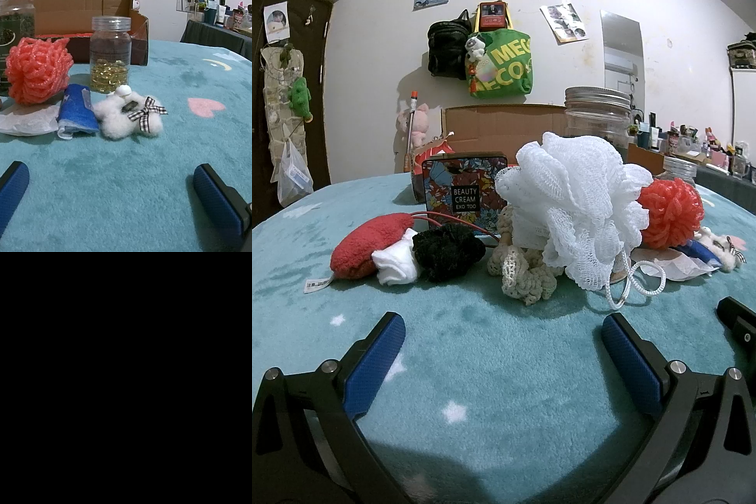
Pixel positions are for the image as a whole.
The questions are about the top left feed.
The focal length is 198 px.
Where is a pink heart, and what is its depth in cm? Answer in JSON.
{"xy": [206, 107], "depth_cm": 19.0}
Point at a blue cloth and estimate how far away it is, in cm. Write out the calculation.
Pixel: (77, 112)
Endpoints: (58, 114), (92, 106)
Size in pixels = √((92 - 58)² + (114 - 106)²) = 35 px
Actual size ≈ 2.8 cm
Distance = focal length · actual size / size in pixels = 198 · 2.8 / 35 = 15.8 cm
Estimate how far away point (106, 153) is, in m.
0.13
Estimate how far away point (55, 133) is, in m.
0.14
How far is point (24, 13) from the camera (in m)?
0.17
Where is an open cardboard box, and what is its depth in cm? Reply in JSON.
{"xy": [85, 11], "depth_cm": 48.0}
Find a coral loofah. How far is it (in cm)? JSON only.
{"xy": [37, 70], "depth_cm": 13.0}
